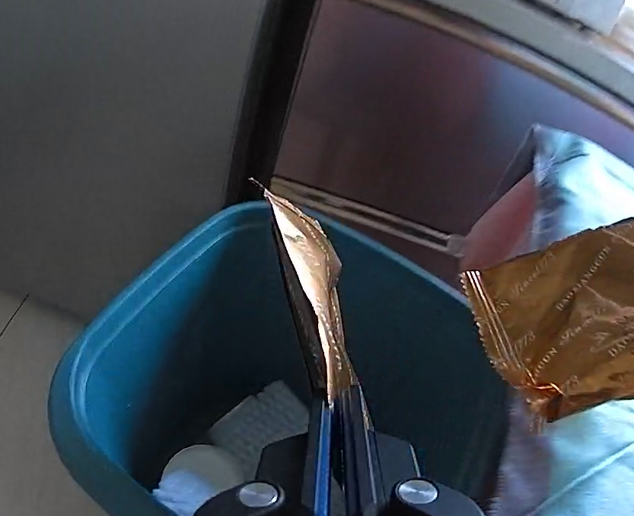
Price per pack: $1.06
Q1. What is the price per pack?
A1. $1.06

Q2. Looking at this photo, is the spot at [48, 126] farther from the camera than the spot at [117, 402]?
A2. yep

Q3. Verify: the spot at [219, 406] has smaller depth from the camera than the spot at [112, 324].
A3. nope

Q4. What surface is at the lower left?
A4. A light-coloured floor

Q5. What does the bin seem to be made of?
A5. Plastic

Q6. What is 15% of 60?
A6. 15% of 60 is 9.

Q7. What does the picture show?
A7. A gripper holds a shiny copper-coloured wrapper over an open bin, with another gold-brown wrapper at the right.

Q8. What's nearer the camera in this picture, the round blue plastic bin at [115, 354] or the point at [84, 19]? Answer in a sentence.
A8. Measured from the camera, the closer of the round blue plastic bin at [115, 354] and the point at [84, 19] is the round blue plastic bin.

